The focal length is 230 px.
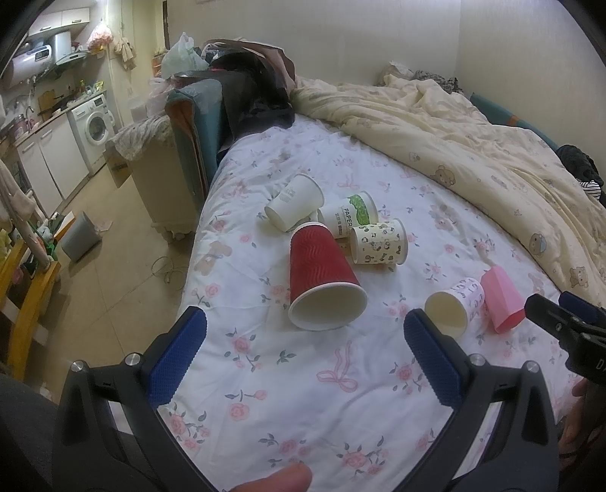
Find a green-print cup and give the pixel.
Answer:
(350, 214)

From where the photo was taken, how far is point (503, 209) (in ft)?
1.242

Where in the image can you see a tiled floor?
(102, 250)

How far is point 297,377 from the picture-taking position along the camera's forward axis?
0.744 ft

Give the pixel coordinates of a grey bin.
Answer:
(80,237)

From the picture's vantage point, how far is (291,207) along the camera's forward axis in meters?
0.356

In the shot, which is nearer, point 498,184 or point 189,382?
point 189,382

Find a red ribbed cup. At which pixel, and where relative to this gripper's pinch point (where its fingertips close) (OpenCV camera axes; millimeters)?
[320, 276], offset (16, -1, 101)

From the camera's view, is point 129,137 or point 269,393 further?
point 129,137

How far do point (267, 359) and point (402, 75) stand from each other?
1.710m

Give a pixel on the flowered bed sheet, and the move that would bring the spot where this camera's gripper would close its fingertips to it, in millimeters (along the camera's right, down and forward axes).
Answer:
[288,382], offset (-17, 118, 91)

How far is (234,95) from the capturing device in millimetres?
581

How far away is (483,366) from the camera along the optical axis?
0.056m

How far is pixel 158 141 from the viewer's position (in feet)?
1.876

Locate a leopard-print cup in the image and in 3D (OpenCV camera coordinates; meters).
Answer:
[379,242], at (0.102, 0.000, 0.307)

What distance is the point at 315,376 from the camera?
0.229m

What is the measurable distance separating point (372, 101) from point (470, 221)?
0.597 m

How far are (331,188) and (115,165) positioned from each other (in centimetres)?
86.9

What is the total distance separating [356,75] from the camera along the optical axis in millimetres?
1229

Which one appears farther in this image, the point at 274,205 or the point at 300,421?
the point at 274,205

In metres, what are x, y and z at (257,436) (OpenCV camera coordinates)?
(-0.046, 0.190, 0.166)

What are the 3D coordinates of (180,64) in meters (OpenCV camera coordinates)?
(-0.559, -0.809, 0.708)

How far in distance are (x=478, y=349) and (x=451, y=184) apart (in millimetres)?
393
